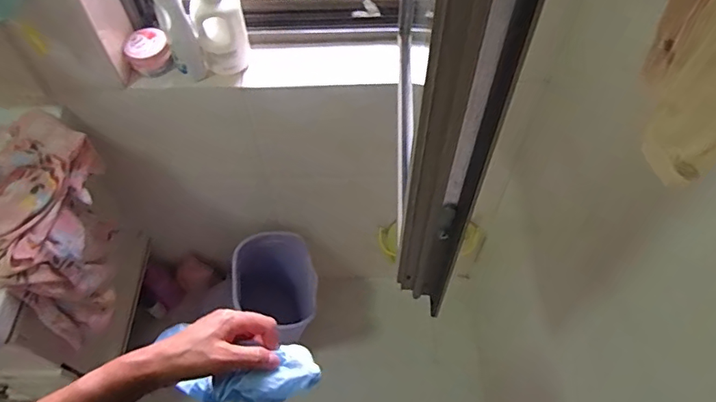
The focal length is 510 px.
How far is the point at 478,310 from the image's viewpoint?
166.4cm

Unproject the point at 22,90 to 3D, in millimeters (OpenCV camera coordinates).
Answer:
(-651, -214, 963)

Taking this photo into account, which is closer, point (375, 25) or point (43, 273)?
point (43, 273)

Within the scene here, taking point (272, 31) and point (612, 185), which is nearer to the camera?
point (612, 185)

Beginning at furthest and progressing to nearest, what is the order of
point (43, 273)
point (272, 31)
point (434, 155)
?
point (272, 31) > point (43, 273) > point (434, 155)

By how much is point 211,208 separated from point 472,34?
138.5 cm

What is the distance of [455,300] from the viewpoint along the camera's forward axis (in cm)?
171.1

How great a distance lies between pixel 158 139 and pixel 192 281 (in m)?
0.47

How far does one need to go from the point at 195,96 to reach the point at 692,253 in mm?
1176

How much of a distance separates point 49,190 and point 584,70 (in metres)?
0.97

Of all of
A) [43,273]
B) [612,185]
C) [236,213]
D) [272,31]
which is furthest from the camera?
[236,213]

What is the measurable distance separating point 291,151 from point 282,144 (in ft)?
0.15

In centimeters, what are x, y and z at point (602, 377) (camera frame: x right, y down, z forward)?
(39.2, 28.3, 84.2)

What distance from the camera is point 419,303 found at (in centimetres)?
179.0

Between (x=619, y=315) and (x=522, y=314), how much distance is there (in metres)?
0.80

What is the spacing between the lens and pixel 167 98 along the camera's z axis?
129.2 cm

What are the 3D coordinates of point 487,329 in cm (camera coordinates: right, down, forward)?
(40.9, 40.6, 163.9)

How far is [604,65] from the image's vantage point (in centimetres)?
86.3

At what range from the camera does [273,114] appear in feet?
5.23

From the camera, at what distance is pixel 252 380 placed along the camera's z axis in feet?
1.65

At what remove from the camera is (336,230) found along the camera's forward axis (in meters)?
1.85

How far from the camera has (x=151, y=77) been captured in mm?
975

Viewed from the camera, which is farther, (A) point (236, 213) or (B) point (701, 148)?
(A) point (236, 213)
